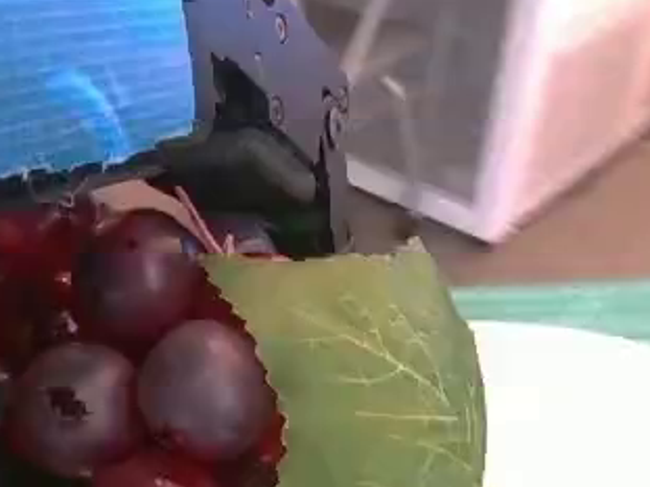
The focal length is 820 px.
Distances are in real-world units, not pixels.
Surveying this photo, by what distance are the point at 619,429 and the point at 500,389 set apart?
41 millimetres

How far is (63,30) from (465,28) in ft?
5.862

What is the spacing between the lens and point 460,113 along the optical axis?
74.44 inches

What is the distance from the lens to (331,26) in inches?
63.44

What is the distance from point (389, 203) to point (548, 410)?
186.3cm

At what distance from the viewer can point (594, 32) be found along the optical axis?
1.954 m

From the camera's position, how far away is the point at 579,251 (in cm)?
210.3

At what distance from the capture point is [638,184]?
2438 mm

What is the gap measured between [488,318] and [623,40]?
6.198ft

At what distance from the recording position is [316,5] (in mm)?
1595

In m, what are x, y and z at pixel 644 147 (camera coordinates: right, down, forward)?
(0.947, -0.279, 2.661)

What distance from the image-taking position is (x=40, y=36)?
6.7 cm

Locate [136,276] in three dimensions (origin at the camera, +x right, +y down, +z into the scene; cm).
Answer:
(-2.4, 0.4, 10.3)

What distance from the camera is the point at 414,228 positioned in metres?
2.081

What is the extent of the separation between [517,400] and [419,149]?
1726 millimetres

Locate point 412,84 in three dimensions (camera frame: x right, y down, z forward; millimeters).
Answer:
(187, -347, 1905)

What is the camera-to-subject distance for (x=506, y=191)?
196.8cm

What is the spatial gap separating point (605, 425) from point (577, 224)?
1.995m
